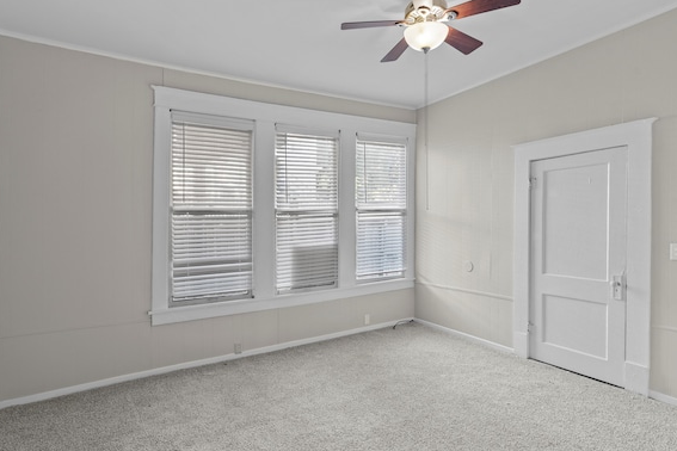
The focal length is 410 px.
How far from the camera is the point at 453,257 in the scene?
480 cm

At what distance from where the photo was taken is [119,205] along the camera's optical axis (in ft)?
11.4

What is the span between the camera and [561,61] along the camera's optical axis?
12.0 feet

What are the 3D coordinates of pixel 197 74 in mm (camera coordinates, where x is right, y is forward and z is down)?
(-1341, 3841, -1435)

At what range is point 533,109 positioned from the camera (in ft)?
12.9

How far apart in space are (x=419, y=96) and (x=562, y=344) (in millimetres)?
3021

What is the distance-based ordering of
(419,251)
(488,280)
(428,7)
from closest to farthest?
(428,7) → (488,280) → (419,251)

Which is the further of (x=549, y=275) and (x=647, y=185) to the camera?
(x=549, y=275)

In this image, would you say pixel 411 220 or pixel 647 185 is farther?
pixel 411 220

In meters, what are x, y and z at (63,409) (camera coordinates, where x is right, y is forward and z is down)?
(-2.03, 2.94, 1.36)

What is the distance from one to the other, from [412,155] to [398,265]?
1431 millimetres

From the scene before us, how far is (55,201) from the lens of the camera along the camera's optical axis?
3191 mm

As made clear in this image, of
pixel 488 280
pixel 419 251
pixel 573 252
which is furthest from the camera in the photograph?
pixel 419 251

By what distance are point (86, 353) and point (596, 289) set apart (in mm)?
4306

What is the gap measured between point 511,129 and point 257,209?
2695 mm

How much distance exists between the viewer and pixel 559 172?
12.3 ft

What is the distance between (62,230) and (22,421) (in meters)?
1.40

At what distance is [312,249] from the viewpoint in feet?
15.0

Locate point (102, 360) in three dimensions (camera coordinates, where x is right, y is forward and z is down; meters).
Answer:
(-2.00, 3.38, 1.15)

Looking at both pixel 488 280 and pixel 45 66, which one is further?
pixel 488 280

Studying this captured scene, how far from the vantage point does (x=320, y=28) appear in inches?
122

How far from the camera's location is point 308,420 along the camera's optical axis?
2.82 metres

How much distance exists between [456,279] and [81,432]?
3.80 m
